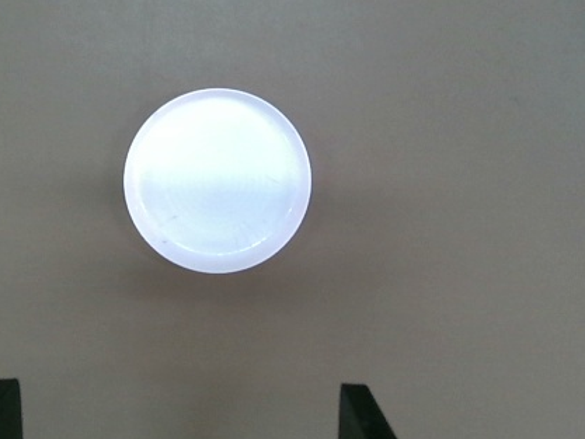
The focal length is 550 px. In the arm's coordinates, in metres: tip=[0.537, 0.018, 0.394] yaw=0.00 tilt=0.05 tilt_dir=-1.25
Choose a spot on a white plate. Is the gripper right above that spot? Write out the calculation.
White plate: pixel (218, 180)
Spot straight below the gripper: (199, 193)
Error right in the image ≈ 0.018 m
Error up in the image ≈ 0.013 m
Image right, in the arm's axes = (cos(yaw), sin(yaw)) = (cos(0.00), sin(0.00)) = (1.000, 0.000)
Image up, in the arm's axes = (-sin(yaw), cos(yaw)) = (0.000, 1.000)
Move = error right · image right + error up · image up = 0.018 · (1.000, 0.000) + 0.013 · (0.000, 1.000) = (0.018, 0.013) m
Target = tip + move = (0.537, 0.018) + (0.018, 0.013) = (0.555, 0.031) m
Length of the move = √(0.018² + 0.013²) = 0.022 m
Lined up (within 0.02 m)? 0.022 ≥ 0.02, so no
